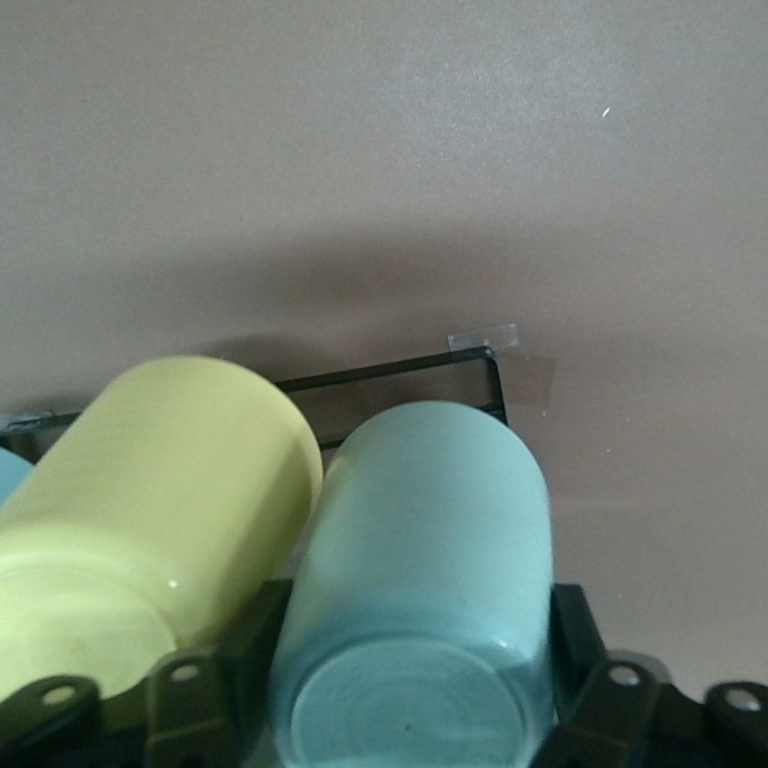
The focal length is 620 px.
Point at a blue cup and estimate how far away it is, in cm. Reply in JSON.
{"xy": [412, 656], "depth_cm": 12.2}
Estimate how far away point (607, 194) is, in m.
0.257
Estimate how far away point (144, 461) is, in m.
0.143
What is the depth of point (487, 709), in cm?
12.4
